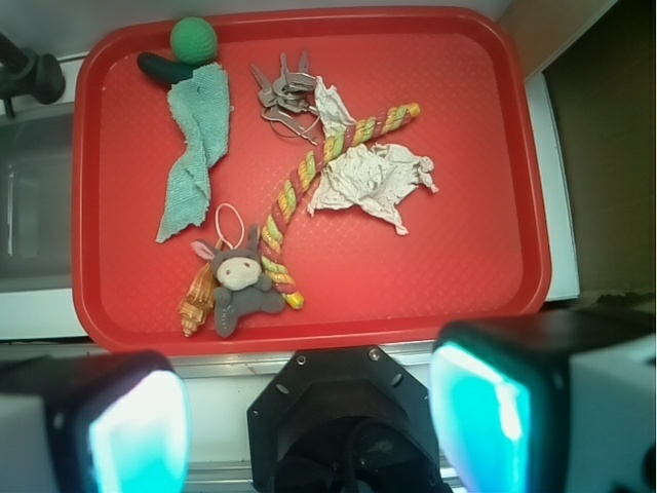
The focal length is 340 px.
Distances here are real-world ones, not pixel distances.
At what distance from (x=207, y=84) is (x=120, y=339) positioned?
0.754ft

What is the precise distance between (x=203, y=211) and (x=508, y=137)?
28.0 cm

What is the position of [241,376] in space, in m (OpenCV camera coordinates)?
(-0.060, 0.106, 0.286)

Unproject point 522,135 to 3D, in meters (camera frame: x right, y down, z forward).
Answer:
(0.187, -0.104, 0.290)

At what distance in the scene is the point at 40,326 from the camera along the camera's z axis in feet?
0.970

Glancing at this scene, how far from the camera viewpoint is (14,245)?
0.997 feet

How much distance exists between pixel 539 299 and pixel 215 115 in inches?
12.55

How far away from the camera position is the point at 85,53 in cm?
31.5

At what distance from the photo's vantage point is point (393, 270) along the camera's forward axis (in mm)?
290

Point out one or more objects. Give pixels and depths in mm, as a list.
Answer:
- cloth (194, 153): 282 mm

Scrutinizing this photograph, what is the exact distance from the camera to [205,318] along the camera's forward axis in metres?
0.276

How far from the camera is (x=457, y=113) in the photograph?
303mm

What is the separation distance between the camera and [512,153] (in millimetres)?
298

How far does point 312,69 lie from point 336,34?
42 millimetres

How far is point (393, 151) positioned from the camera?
0.293 meters
